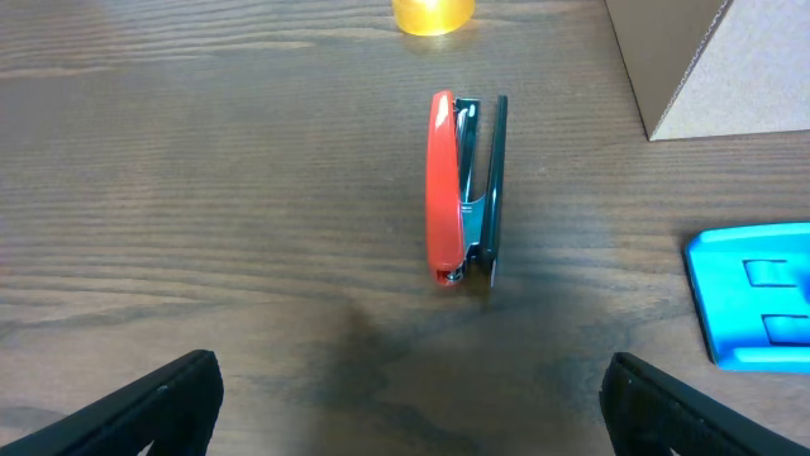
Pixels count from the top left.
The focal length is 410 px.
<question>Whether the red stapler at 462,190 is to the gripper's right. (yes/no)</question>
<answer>Yes.</answer>
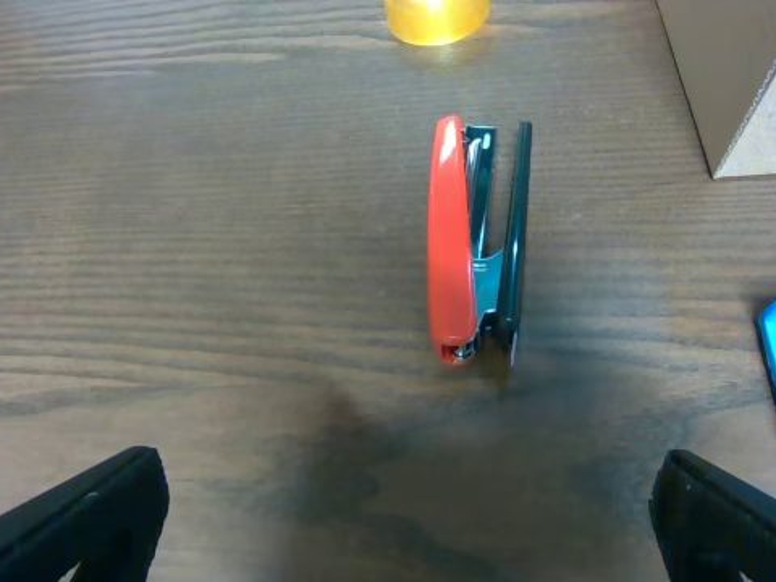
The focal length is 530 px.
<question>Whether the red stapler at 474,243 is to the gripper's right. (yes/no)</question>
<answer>Yes.</answer>
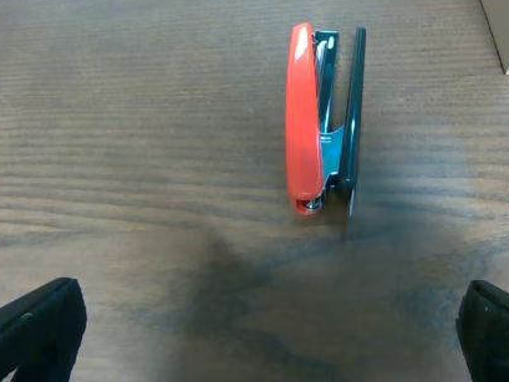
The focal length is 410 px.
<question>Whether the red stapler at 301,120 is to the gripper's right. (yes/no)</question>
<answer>Yes.</answer>
